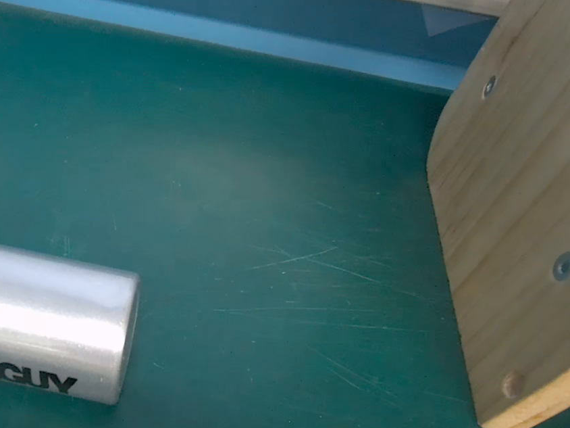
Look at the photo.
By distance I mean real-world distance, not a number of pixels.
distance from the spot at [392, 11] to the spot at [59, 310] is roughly 33 cm
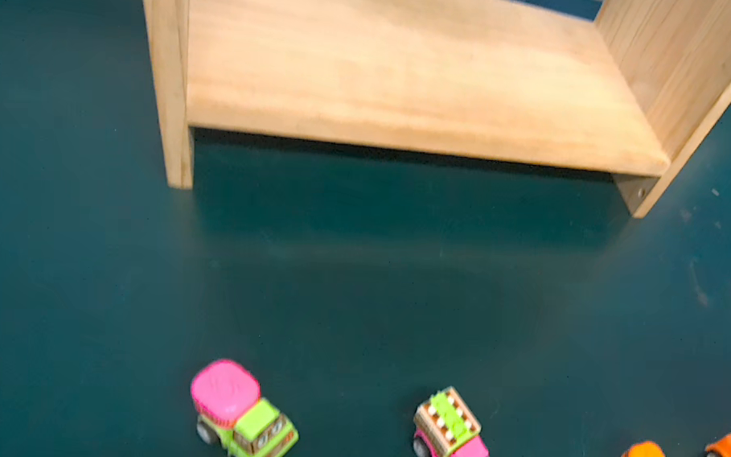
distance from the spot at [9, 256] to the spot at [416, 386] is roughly 23 cm
